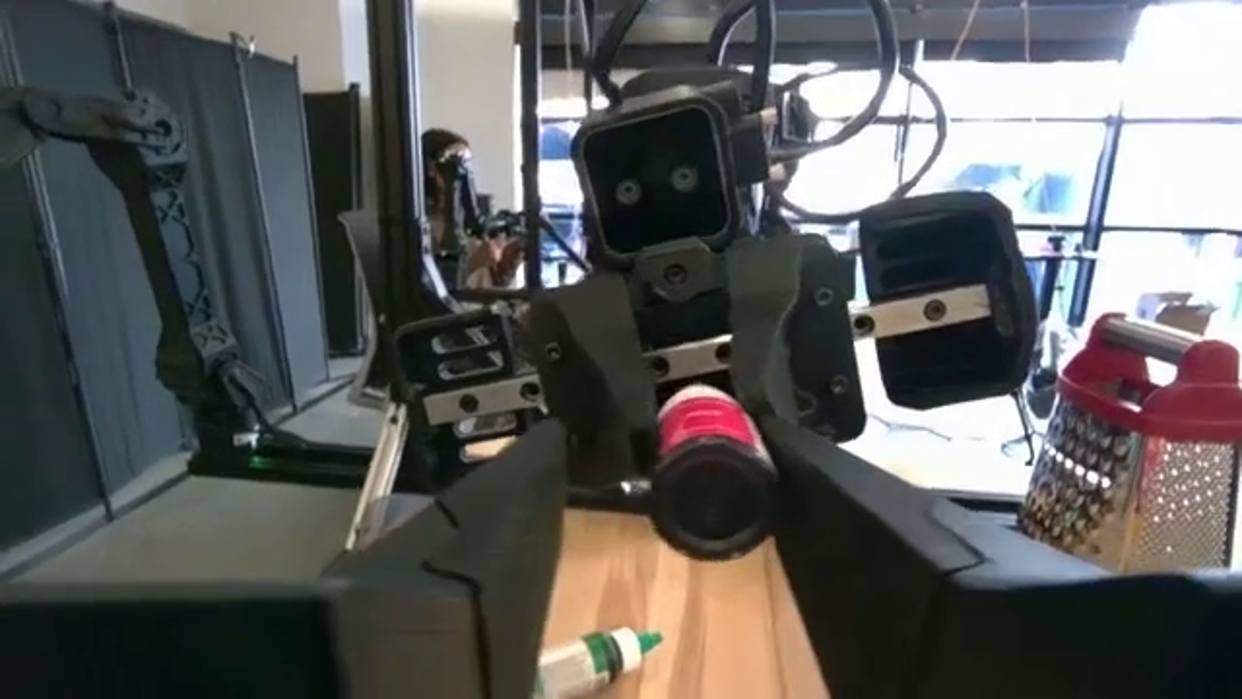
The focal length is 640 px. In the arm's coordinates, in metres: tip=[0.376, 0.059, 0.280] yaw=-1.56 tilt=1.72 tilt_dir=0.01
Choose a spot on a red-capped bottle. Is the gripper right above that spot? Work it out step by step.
Red-capped bottle: at (713, 476)
Spot straight below the gripper: (678, 450)
Gap right in the image ≈ 0.003 m
Gap up in the image ≈ -0.021 m
Image right, in the arm's axes = (cos(yaw), sin(yaw)) = (cos(-1.56), sin(-1.56)) = (0.011, -1.000)
Image up, in the arm's axes = (-sin(yaw), cos(yaw)) = (1.000, 0.011)
Move = gap right × image right + gap up × image up = 0.003 × (0.011, -1.000) + (-0.021) × (1.000, 0.011) = (-0.021, -0.003) m
New position = tip + move = (0.376, 0.059) + (-0.021, -0.003) = (0.355, 0.056) m
Distance to move = √((-0.021)² + (-0.003)²) = 0.021 m
Lined up (within 0.02 m)? 0.021 ≥ 0.02, so no
